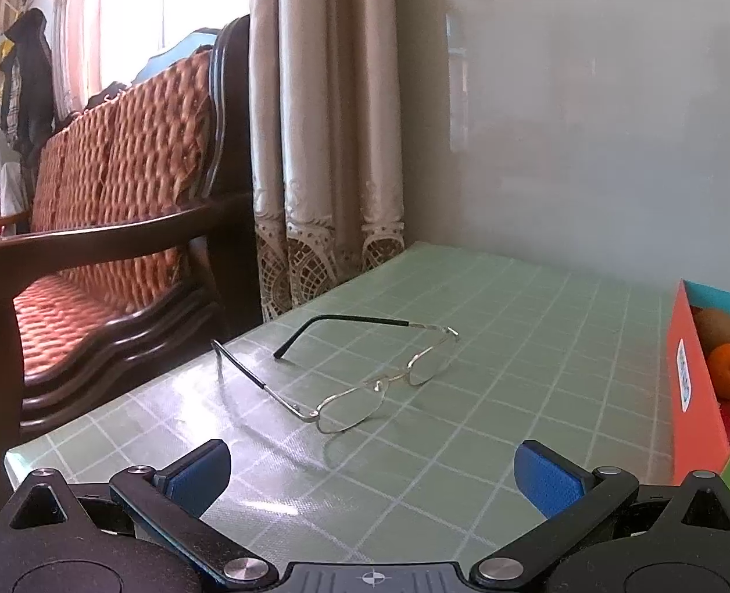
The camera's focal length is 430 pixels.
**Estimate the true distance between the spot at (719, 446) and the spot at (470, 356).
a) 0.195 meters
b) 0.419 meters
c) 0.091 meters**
a

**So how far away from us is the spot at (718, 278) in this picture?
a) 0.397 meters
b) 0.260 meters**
a

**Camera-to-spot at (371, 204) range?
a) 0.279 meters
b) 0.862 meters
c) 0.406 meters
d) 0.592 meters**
d

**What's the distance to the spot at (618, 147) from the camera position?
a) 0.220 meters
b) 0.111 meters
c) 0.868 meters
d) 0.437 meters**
d

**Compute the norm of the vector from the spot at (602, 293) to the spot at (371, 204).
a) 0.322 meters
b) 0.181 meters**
a

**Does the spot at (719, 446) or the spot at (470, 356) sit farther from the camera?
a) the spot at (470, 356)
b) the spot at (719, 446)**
a

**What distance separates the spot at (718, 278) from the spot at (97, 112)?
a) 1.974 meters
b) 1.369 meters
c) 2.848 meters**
b

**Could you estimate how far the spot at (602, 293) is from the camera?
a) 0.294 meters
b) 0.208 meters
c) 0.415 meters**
c

